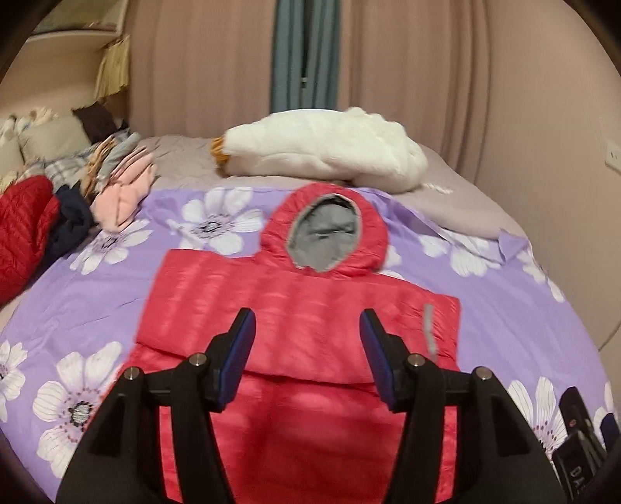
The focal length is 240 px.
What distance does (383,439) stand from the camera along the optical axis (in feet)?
0.517

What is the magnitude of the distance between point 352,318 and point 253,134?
0.531 metres

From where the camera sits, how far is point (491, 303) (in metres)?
0.325

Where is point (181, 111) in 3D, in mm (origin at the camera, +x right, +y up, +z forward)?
(-761, 841, 1077)

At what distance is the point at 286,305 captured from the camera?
9.89 inches

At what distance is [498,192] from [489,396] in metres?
1.433

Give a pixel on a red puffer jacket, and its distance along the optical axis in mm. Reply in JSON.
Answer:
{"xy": [299, 310], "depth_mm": 247}

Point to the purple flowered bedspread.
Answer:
(93, 287)

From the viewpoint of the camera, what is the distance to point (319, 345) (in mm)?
222

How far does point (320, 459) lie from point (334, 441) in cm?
2.1

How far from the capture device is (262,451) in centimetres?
14.4

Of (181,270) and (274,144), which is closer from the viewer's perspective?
(181,270)

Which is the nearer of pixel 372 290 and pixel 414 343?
pixel 414 343

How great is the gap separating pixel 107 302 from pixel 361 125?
67.2 cm

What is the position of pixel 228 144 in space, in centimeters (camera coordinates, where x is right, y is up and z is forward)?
(-21.1, 28.2, 54.4)

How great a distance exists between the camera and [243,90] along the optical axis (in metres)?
1.023

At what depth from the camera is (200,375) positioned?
67 millimetres

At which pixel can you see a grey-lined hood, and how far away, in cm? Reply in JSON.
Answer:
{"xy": [326, 233], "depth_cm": 45.8}

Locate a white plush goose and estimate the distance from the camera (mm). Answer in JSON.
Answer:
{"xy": [322, 151], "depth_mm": 522}

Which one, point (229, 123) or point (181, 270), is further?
point (229, 123)

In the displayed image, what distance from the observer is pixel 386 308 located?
236 millimetres
